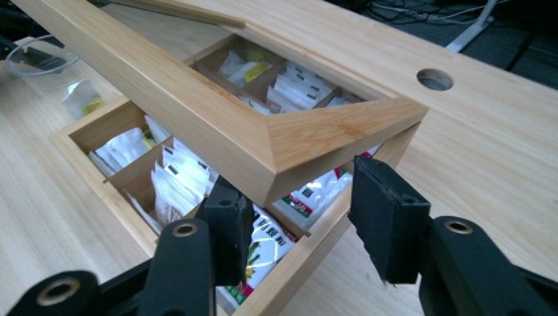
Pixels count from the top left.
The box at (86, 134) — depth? 25.5cm
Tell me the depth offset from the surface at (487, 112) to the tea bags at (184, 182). -13.8cm
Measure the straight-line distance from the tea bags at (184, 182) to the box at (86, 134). 11.3cm
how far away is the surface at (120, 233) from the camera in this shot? 26.7cm
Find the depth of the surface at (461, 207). 28.2cm
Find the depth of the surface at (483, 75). 40.5cm
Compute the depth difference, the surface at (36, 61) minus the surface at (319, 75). 7.4cm
